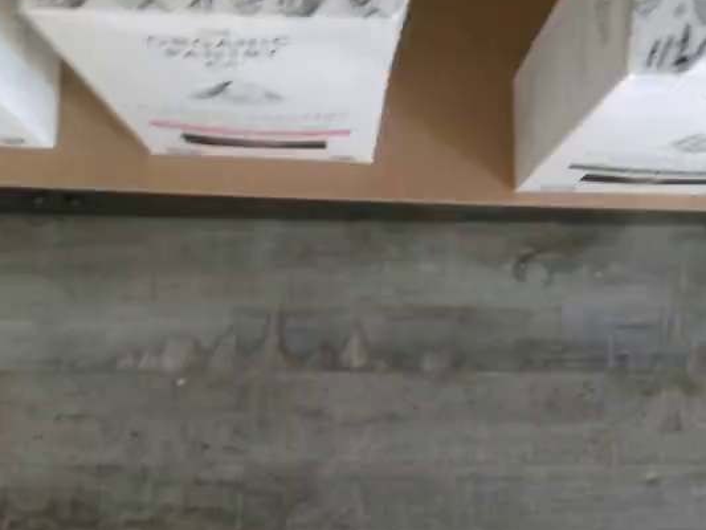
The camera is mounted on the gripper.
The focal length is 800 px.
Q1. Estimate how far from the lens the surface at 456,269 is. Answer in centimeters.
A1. 50.4 cm.

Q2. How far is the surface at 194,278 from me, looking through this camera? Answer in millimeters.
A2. 499 mm.

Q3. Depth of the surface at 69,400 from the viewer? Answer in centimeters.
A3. 48.6 cm.

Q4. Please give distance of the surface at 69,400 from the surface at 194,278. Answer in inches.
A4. 4.0 in.

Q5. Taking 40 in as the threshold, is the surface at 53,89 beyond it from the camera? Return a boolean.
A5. False

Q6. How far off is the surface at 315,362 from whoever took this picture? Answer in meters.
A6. 0.492 m.

